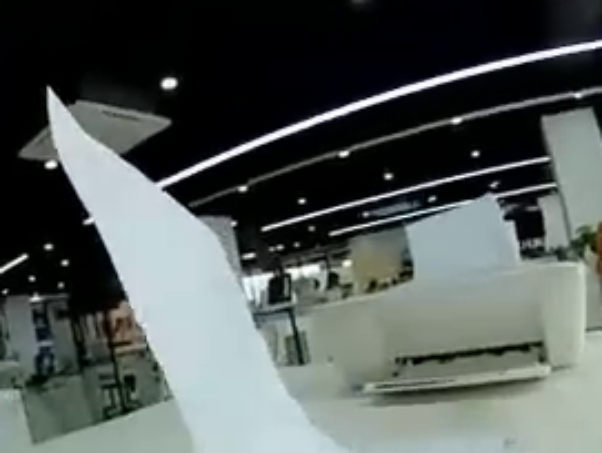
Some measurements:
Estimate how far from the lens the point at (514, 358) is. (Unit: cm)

63.0 centimetres

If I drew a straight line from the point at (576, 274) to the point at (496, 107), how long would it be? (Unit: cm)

511.2 centimetres

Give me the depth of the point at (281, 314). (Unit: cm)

375.4 centimetres

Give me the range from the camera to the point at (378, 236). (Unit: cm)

636.1 centimetres

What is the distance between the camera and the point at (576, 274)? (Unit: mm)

543 millimetres

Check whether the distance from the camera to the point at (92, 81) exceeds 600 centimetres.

No

